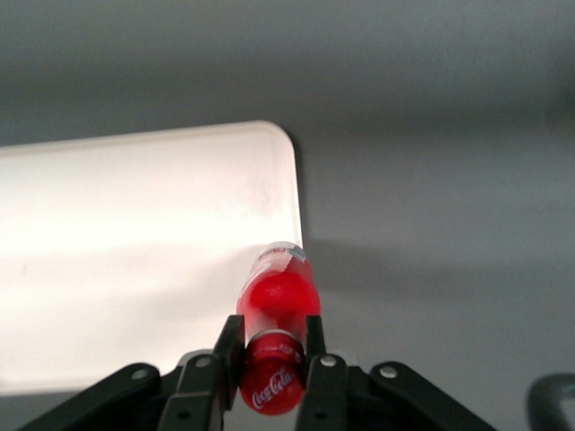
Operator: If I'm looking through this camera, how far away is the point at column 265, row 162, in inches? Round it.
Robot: 14
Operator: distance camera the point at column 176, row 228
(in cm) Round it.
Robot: 36
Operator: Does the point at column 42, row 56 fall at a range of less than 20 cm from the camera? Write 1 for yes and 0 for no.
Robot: 0
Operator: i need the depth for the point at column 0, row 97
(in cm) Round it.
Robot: 36
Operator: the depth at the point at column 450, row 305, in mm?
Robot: 365
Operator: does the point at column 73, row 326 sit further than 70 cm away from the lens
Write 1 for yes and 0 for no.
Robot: 0
